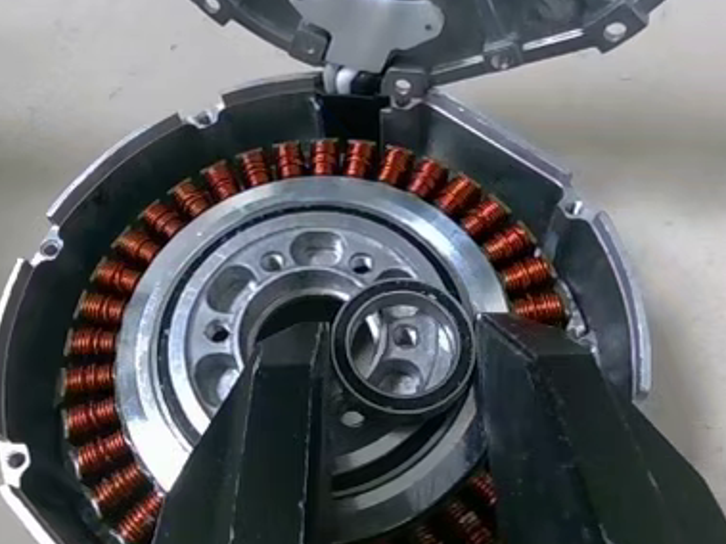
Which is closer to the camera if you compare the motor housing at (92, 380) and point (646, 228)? the motor housing at (92, 380)
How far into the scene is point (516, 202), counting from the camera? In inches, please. 4.9 inches
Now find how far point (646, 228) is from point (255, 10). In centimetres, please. 8.3 centimetres
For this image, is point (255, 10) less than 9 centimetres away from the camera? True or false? false
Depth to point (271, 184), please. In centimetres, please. 12.5 centimetres
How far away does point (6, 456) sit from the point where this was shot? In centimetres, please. 10.1 centimetres
